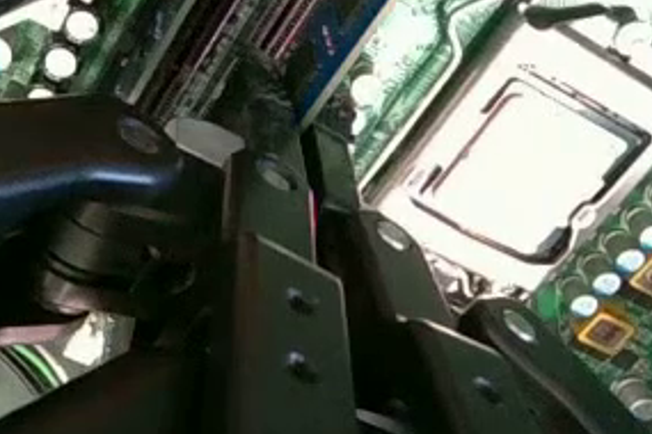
* **the processor socket at x=545, y=131 physical width:** 5.4 cm
* **the processor socket at x=545, y=131 camera depth:** 18.3 cm
